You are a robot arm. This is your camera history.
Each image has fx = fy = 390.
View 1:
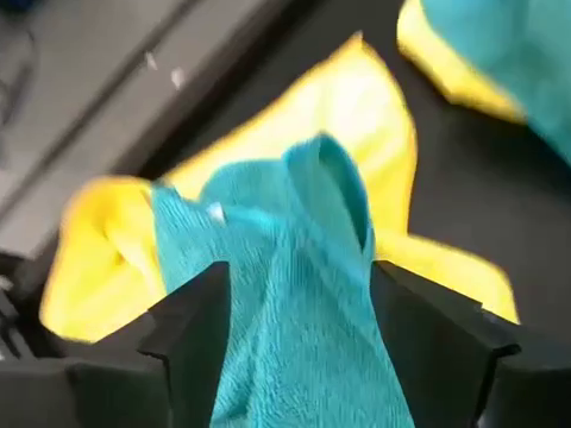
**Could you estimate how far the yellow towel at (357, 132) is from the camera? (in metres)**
approximately 0.247 metres

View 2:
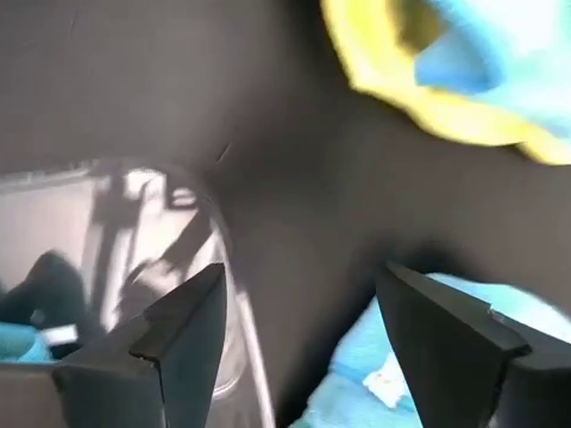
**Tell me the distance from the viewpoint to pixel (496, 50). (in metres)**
approximately 0.123 metres

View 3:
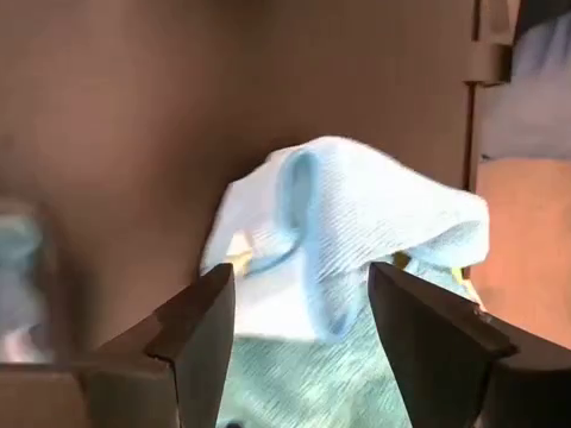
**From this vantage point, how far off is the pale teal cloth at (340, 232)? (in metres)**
approximately 0.174 metres

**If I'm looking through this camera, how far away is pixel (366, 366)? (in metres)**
approximately 0.199 metres

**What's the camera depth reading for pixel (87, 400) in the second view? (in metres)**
approximately 0.039 metres

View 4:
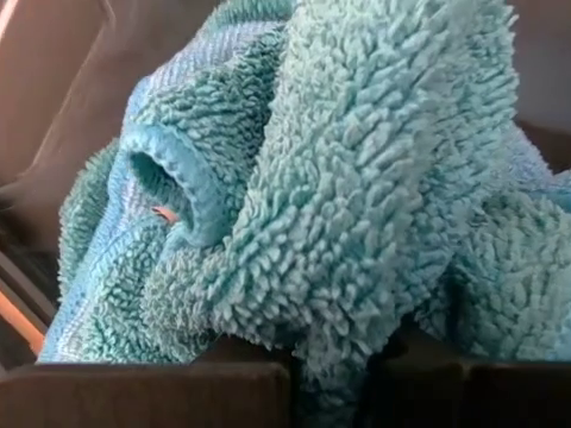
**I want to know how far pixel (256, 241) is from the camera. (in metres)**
approximately 0.064 metres

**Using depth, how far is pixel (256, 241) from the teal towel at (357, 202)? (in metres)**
approximately 0.017 metres

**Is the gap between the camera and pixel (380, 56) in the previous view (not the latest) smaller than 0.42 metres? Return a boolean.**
true

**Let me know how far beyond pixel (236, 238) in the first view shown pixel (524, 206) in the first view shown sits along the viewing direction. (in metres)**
approximately 0.032 metres

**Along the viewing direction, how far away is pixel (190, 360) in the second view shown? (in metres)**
approximately 0.075 metres

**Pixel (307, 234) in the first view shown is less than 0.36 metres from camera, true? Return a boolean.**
true

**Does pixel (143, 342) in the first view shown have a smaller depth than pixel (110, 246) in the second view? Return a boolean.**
true

